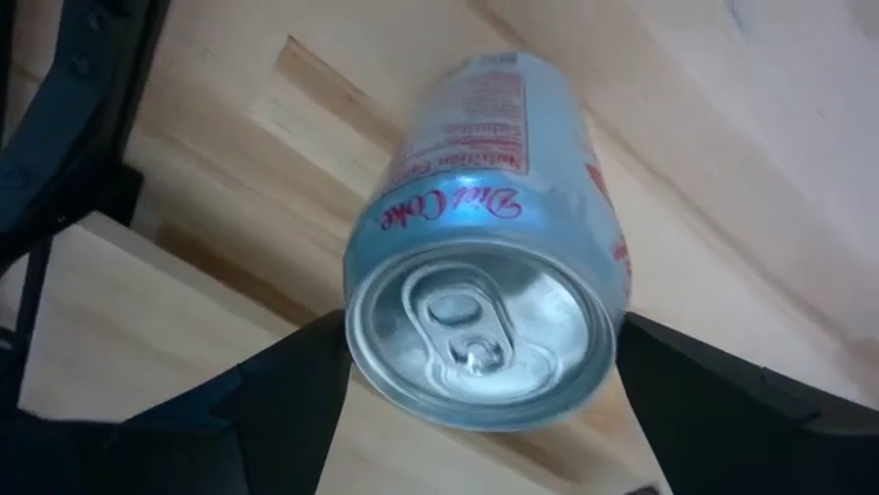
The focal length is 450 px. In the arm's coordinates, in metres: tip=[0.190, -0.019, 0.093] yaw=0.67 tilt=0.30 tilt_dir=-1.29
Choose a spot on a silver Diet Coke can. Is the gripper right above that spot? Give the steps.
Silver Diet Coke can: pixel (480, 297)
Going straight down, the gripper lands at: (484, 329)
Offset right in the image ~ -0.002 m
Offset up in the image ~ 0.017 m
Image right, in the arm's axes = (cos(yaw), sin(yaw)) = (cos(0.67), sin(0.67)) = (0.784, 0.621)
Image up, in the arm's axes = (-sin(yaw), cos(yaw)) = (-0.621, 0.784)
Move = offset right * image right + offset up * image up = -0.002 * (0.784, 0.621) + 0.017 * (-0.621, 0.784) = (-0.012, 0.012) m
Target = tip + move = (0.190, -0.019) + (-0.012, 0.012) = (0.178, -0.007) m
Length of the move = sqrt((-0.012)**2 + 0.012**2) = 0.017 m
Lined up (within 0.02 m)? 0.017 < 0.02, so yes
